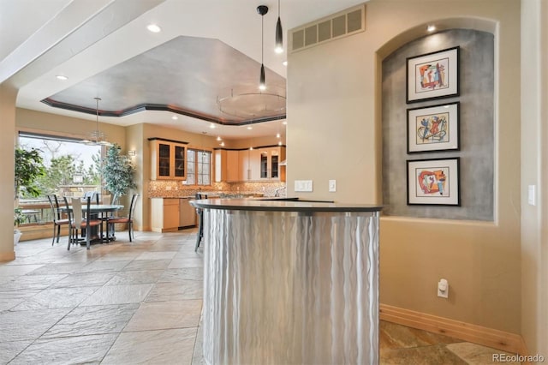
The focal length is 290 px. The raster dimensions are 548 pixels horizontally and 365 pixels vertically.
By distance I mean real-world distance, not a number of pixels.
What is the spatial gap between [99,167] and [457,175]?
25.0 ft

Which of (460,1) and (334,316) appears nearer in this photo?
(334,316)

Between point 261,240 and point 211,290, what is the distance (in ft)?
1.74

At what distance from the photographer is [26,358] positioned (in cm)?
196

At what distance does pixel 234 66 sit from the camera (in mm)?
4145

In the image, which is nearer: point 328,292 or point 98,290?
point 328,292

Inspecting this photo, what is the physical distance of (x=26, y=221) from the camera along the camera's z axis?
20.1ft

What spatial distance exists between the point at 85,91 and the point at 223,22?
3.79 meters

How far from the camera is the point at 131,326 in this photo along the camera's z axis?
7.88ft

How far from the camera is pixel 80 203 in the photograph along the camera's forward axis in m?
5.29

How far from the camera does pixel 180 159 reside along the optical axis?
805 centimetres

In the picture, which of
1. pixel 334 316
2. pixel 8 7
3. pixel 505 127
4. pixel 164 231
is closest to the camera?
pixel 334 316

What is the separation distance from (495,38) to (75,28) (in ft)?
11.8

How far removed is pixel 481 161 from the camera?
2295mm

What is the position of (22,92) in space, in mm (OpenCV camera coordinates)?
(-4430, -1592, 5035)

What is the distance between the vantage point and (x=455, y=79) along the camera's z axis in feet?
7.79

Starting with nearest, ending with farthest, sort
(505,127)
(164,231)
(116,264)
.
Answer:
(505,127) → (116,264) → (164,231)

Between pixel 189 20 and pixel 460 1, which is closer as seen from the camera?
pixel 460 1

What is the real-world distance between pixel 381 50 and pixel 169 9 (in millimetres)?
1994

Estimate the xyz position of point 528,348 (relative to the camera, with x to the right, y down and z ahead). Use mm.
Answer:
(1662, 1081, 1863)

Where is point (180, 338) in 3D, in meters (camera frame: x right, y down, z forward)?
(-0.74, 1.22, 2.25)

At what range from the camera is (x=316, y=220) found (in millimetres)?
1626

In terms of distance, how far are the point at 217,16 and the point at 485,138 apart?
260 cm
